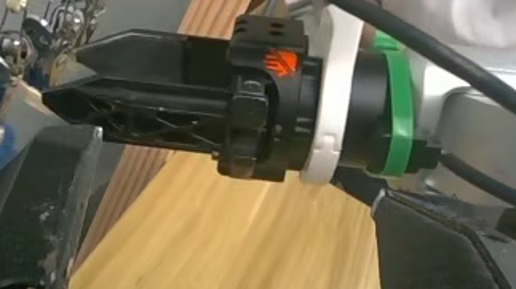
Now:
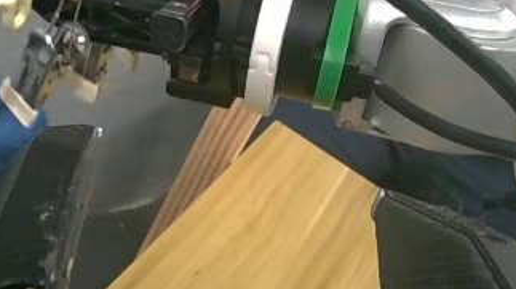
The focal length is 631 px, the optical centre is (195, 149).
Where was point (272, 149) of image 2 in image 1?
hidden
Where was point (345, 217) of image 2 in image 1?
[284, 208]
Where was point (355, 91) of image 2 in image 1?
moved
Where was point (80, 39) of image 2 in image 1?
moved
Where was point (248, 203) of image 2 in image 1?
[186, 201]
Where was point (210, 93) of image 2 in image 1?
moved
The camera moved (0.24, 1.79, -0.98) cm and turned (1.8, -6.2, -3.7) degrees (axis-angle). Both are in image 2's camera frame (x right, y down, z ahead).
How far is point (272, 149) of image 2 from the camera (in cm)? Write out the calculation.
In image 1: hidden, so can't triangulate
Estimated depth ≈ 71.7 cm
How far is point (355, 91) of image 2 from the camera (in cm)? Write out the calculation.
In image 1: it moved, so can't triangulate
Estimated depth ≈ 23.5 cm
